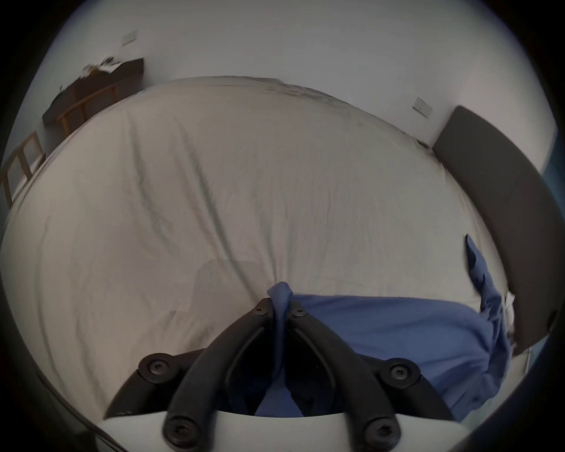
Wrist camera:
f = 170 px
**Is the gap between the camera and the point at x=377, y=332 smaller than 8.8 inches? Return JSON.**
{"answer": true}

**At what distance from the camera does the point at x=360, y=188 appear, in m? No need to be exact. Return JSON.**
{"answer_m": 0.21}

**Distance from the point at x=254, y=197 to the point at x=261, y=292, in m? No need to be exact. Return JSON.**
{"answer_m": 0.09}

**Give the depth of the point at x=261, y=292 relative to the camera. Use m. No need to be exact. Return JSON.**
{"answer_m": 0.11}

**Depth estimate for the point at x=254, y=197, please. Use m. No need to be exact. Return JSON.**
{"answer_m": 0.16}

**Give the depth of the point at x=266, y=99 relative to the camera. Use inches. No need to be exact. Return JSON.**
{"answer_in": 16}

